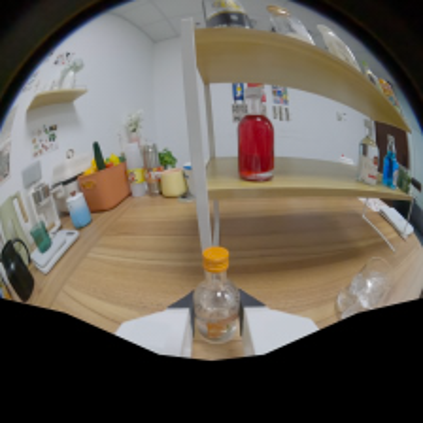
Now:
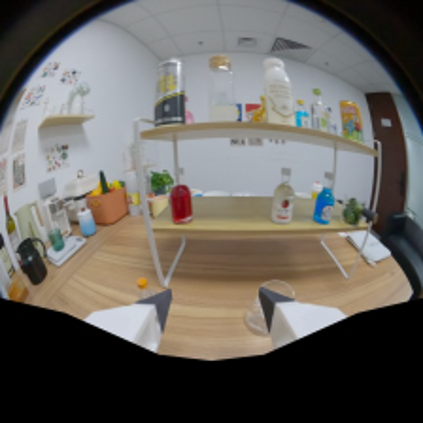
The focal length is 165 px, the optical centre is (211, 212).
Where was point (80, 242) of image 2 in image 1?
[71, 236]
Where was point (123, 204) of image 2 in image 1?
[124, 184]
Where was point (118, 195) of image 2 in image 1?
[116, 172]
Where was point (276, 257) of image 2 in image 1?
[333, 233]
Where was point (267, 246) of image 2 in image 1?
[317, 221]
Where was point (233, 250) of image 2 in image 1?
[283, 228]
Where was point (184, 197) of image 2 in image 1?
[268, 132]
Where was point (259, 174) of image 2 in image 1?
hidden
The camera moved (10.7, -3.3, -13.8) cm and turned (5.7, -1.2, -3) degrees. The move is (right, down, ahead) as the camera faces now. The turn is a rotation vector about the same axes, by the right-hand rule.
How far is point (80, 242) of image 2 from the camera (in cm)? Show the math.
Match in image 1: (71, 236)
Lens distortion: too large to triangulate
Estimated depth ≈ 48.7 cm
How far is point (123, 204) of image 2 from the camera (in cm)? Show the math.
Match in image 1: (124, 184)
Lens distortion: too large to triangulate
Estimated depth ≈ 74.1 cm
